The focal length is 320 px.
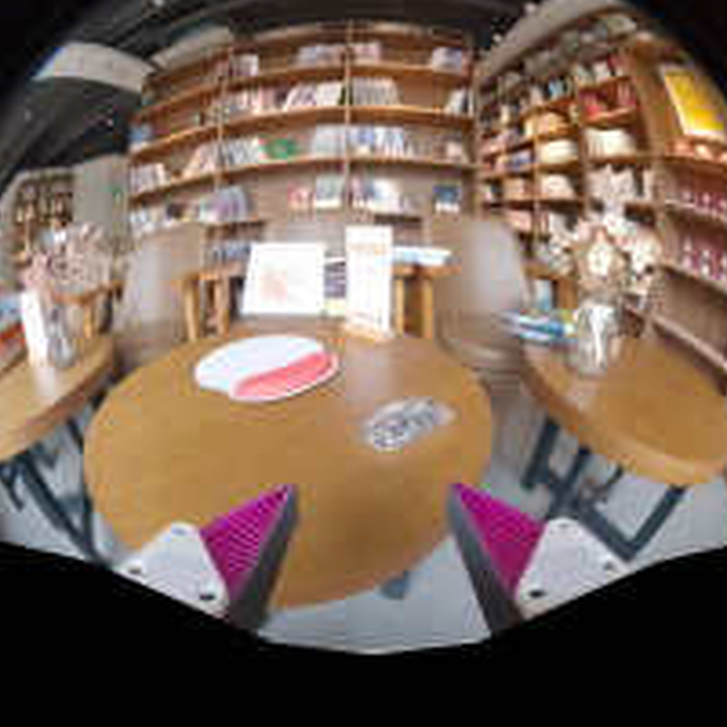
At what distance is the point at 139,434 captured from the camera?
0.335m

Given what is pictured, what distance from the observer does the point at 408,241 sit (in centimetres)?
228.7

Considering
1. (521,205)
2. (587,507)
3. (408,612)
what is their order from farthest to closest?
(521,205), (587,507), (408,612)

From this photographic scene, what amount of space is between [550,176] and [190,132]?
121.69 inches

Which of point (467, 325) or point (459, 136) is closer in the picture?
point (467, 325)

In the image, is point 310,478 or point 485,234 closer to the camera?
point 310,478

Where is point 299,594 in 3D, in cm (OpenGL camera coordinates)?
(-5.0, -17.4, -18.9)

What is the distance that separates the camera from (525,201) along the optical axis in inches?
113.41

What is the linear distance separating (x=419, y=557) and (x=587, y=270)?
49.8 cm

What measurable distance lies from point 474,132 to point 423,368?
2099mm

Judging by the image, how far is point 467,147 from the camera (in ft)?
5.848

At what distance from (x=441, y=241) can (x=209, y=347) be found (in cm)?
96.6

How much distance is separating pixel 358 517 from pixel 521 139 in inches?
151.75

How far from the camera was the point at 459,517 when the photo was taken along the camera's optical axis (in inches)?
4.90

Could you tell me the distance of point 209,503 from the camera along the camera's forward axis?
0.254 m

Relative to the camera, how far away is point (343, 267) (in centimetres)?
115.2

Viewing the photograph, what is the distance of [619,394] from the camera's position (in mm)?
419

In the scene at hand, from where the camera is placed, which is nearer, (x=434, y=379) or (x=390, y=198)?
(x=434, y=379)

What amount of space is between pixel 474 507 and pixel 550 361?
0.533 metres

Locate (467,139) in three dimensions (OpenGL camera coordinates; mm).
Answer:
(739, 1639, -1802)

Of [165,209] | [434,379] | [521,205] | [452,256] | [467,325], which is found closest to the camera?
[434,379]

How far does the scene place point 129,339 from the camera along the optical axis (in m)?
0.945

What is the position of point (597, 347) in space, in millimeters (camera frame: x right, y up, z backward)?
(417, 30, -453)
